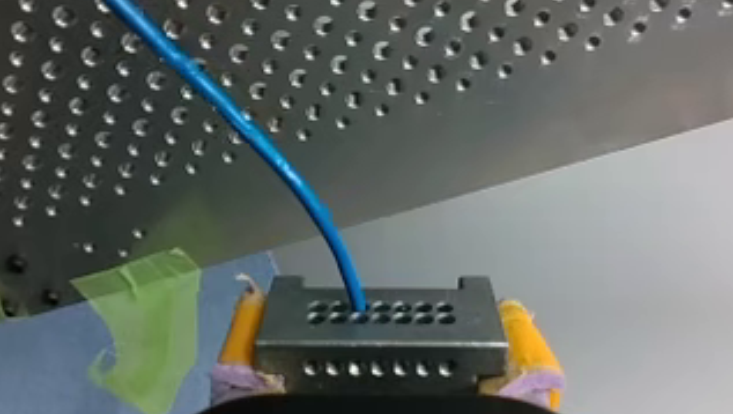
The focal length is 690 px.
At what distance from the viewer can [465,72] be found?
32.2 centimetres

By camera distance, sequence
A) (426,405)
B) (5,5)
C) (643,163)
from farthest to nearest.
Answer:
(643,163) > (5,5) > (426,405)

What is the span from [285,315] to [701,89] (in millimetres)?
289

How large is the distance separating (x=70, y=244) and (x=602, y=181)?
16.08 inches

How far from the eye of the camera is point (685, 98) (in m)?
0.34

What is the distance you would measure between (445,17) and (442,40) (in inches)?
0.43

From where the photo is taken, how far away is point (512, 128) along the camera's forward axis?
1.131 feet

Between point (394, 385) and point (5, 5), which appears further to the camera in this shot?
point (5, 5)

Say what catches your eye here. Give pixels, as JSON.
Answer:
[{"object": "cable", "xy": [213, 95]}]

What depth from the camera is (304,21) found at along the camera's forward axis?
301 mm

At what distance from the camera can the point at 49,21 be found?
295mm

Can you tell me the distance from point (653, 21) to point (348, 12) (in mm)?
135

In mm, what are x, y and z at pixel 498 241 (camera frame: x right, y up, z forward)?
(117, -31, 614)

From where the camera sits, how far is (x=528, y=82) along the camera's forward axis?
12.89 inches

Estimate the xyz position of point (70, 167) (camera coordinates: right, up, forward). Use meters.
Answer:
(-0.146, 0.019, 0.347)

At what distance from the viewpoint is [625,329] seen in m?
0.67

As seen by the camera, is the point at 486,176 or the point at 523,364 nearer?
the point at 523,364

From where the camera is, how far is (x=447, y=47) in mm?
317
